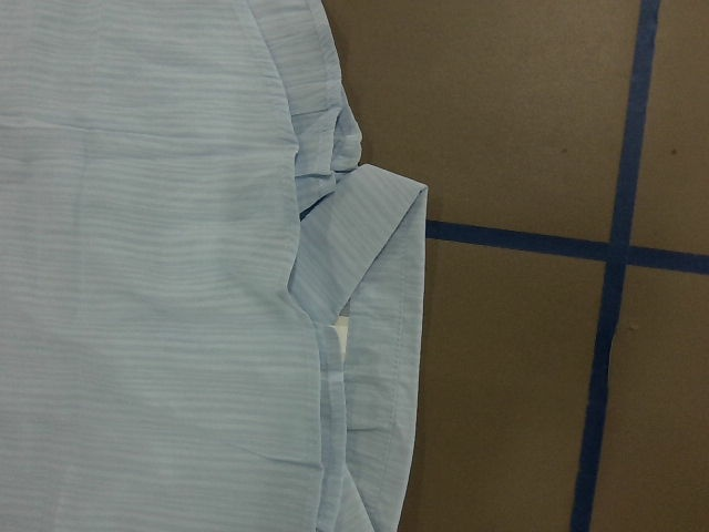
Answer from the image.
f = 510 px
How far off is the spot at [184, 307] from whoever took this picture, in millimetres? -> 294 mm
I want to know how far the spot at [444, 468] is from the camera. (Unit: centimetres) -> 27.0 cm
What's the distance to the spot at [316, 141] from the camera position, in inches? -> 11.4 in
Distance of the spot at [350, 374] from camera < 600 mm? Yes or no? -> yes
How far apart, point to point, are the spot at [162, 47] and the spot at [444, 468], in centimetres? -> 29.2 cm
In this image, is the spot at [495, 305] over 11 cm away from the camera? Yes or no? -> yes
